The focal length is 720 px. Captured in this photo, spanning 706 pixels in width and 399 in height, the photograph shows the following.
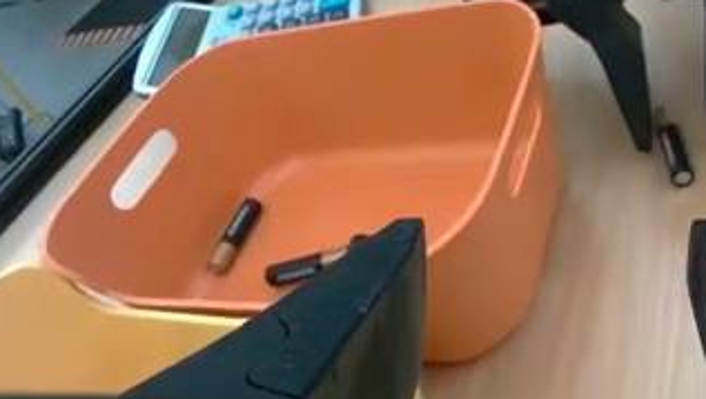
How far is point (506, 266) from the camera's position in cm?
25.8

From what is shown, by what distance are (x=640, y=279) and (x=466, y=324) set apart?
0.071 meters

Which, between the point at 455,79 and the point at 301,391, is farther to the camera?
the point at 455,79

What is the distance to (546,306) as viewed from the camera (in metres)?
0.282

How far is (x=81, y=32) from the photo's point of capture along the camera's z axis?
399.1 centimetres

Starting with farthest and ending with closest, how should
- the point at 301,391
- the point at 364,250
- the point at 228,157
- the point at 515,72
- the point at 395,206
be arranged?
the point at 228,157
the point at 395,206
the point at 515,72
the point at 364,250
the point at 301,391

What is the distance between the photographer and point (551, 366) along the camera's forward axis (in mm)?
264

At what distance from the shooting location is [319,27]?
1.229ft

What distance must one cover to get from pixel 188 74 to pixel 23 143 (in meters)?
3.164

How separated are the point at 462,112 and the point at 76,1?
450.5cm

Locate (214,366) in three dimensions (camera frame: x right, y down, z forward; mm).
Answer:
(-12, 15, 69)

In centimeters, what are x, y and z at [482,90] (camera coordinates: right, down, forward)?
(6.4, -5.4, 35.0)

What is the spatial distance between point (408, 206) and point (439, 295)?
0.116 meters

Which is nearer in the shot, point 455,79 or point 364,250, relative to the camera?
point 364,250

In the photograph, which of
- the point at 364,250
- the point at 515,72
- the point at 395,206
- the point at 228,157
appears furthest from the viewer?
the point at 228,157

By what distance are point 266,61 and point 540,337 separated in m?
0.205

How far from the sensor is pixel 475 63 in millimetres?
341

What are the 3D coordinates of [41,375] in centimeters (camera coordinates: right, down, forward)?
(-12.0, 6.9, 32.2)

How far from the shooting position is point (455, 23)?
1.083ft

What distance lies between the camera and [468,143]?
370 mm

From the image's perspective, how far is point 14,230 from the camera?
0.532 meters

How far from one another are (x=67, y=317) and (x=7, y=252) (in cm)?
21.8

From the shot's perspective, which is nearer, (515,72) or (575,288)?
(575,288)
